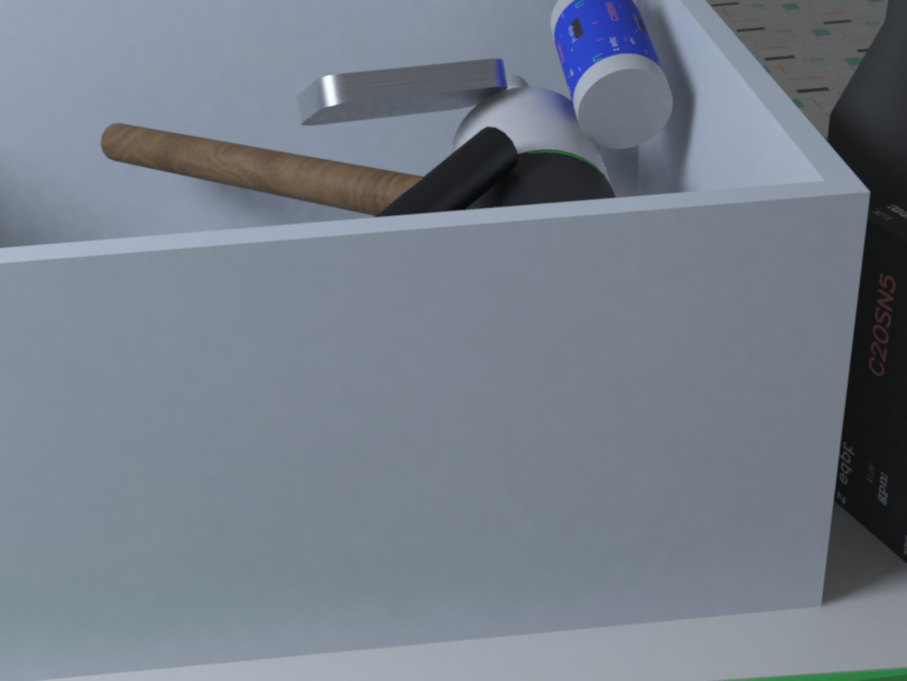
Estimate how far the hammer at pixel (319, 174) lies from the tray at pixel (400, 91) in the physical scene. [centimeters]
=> 6.9
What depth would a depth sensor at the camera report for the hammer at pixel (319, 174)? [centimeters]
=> 70.9
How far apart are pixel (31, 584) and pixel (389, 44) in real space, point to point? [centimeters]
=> 44.3
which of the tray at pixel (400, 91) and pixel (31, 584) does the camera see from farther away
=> tray at pixel (400, 91)
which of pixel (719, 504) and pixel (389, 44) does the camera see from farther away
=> pixel (389, 44)
